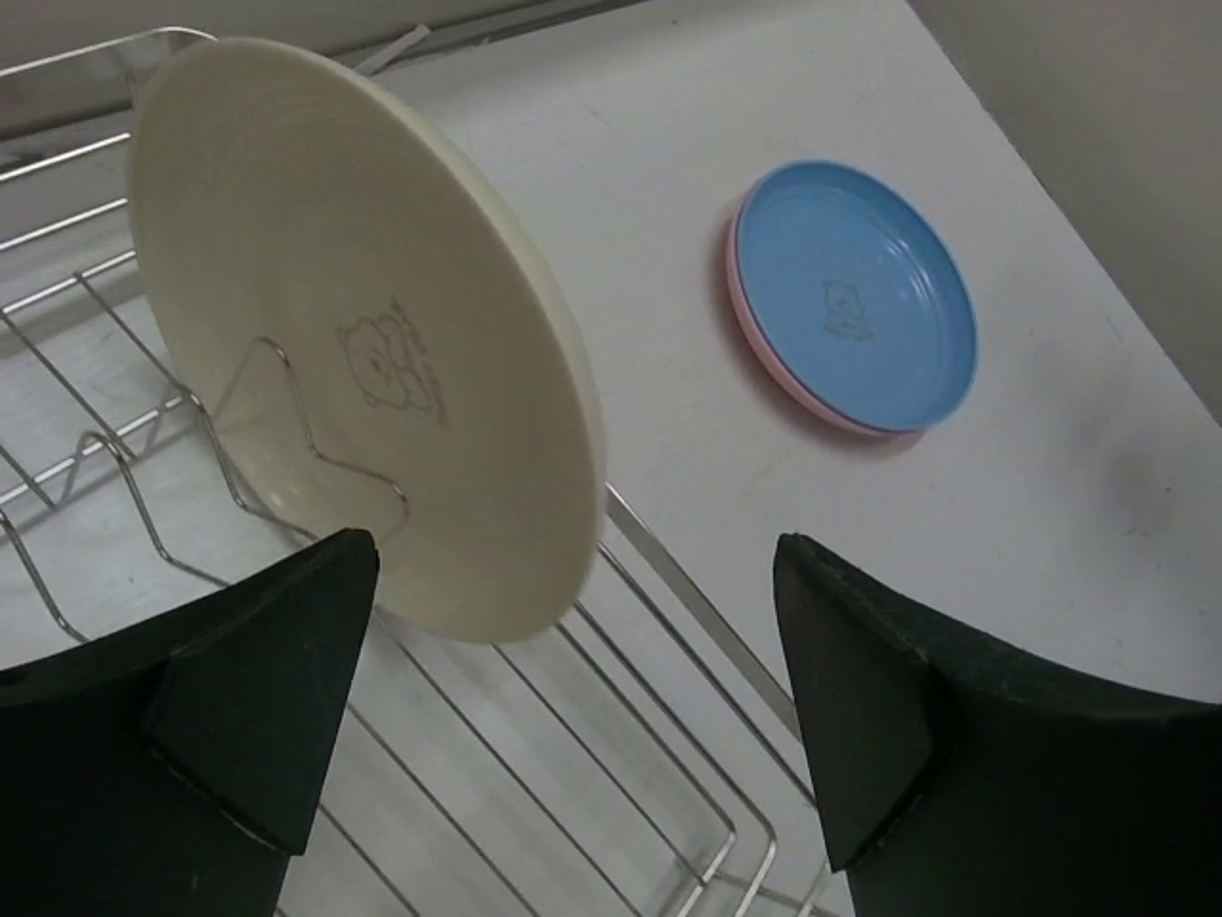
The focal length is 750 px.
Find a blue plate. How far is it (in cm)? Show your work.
Pixel: (860, 304)
Edge pixels: (751, 191), (961, 400)
Size in pixels = √((961 − 751)² + (400 − 191)²) = 296 px
True size ≈ 20.0 cm
Distance = focal length × true size ÷ size in pixels = 750 × 20.0 ÷ 296 = 50.7 cm
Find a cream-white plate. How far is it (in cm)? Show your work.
Pixel: (308, 218)
Edge pixels: (190, 49), (553, 619)
Size in pixels = √((553 − 190)² + (619 − 49)²) = 676 px
True size ≈ 18.4 cm
Distance = focal length × true size ÷ size in pixels = 750 × 18.4 ÷ 676 = 20.4 cm
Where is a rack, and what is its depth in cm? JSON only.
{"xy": [604, 765], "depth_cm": 35.0}
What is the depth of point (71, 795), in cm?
6.7
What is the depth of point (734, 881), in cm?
35.4
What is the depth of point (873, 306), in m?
0.529
